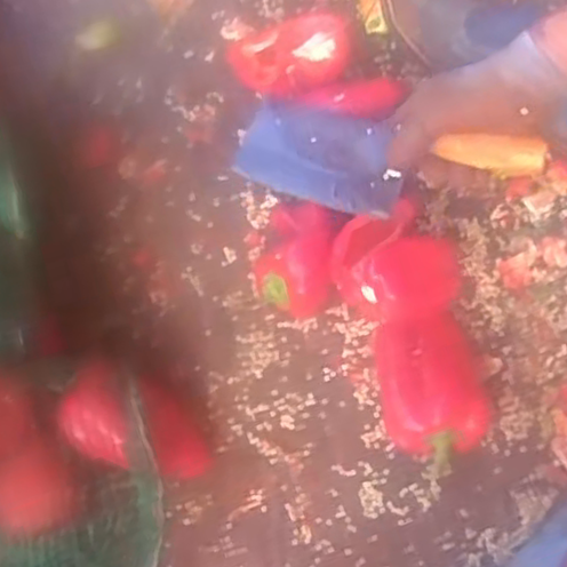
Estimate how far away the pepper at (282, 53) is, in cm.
71.2
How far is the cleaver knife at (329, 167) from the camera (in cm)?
64.8
